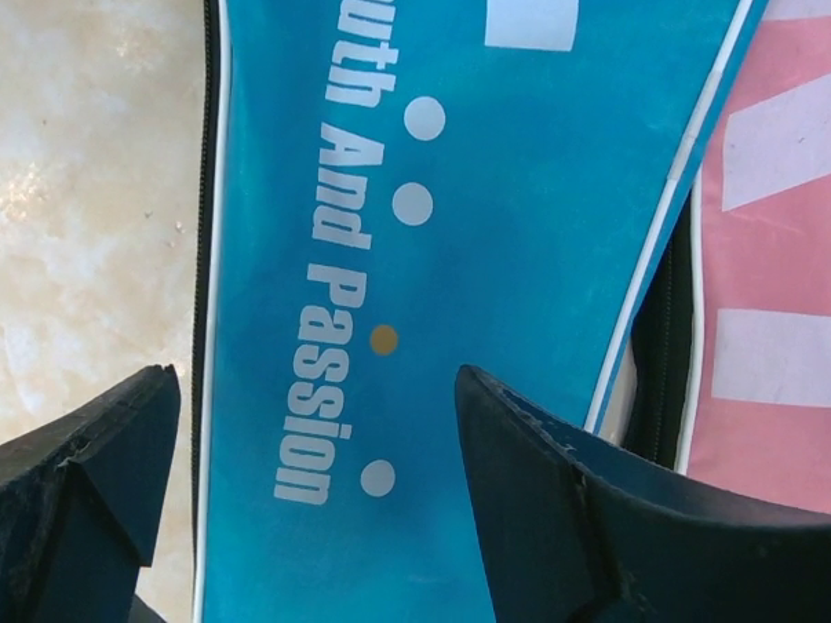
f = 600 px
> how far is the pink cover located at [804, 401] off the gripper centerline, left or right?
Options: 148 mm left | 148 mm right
148 mm right
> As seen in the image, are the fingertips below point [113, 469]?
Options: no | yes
no
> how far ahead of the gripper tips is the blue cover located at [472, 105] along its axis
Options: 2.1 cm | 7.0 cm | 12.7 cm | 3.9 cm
7.0 cm
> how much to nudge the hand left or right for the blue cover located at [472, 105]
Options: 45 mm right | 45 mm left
45 mm right
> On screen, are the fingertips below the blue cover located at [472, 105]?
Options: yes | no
yes
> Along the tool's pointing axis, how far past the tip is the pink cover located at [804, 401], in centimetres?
1.0 cm
